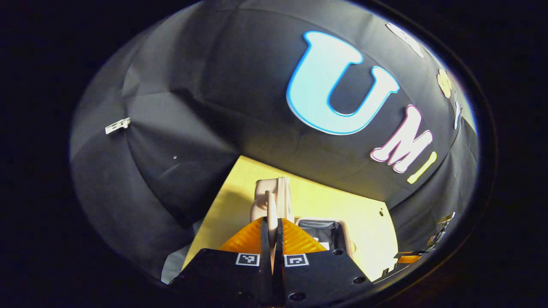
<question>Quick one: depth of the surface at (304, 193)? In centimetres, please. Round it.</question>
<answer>65 centimetres</answer>
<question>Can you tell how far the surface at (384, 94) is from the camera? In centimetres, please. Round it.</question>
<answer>24 centimetres</answer>
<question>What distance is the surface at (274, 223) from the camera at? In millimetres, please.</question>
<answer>112 millimetres</answer>
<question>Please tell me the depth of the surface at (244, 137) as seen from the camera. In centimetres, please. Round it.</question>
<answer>50 centimetres</answer>
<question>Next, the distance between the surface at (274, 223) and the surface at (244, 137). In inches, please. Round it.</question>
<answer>17 inches</answer>
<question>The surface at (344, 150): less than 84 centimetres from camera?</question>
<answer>yes</answer>
